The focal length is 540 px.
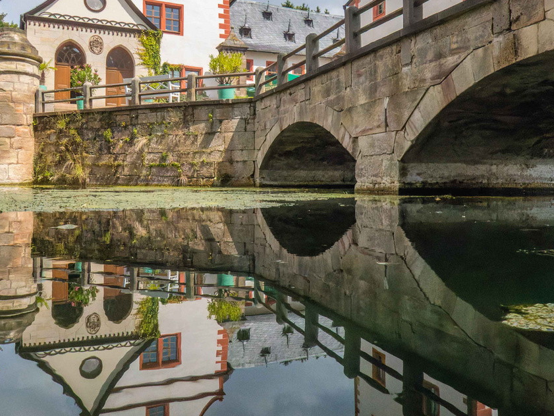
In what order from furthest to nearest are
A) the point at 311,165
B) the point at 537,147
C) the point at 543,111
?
1. the point at 311,165
2. the point at 537,147
3. the point at 543,111

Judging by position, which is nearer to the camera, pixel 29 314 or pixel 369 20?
pixel 29 314

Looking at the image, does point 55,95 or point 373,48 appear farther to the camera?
point 55,95

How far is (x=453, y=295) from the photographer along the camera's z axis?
208cm

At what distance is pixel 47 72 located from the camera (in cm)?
2575

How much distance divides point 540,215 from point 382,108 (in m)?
3.12

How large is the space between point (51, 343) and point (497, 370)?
1141mm

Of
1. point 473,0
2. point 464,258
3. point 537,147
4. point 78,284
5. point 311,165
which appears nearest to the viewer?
point 78,284

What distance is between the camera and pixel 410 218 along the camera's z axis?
503 centimetres

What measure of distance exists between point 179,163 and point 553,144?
345 inches

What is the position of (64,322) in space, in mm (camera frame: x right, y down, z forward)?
(-652, 344, 1725)

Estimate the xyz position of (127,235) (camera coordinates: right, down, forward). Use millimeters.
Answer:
(-1066, 182, 3931)

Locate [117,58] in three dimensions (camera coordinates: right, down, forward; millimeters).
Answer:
(-8319, -7828, 27760)

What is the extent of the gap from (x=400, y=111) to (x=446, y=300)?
584cm

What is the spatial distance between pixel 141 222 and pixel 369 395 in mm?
3823

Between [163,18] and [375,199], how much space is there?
2649 centimetres

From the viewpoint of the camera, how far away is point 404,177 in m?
8.19

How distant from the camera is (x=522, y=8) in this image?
528cm

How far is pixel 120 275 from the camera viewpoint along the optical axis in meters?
2.52

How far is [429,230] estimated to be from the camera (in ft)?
13.5

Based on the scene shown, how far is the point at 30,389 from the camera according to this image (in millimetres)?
1205

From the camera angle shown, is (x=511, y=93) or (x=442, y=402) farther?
(x=511, y=93)

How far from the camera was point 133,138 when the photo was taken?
14.8 meters
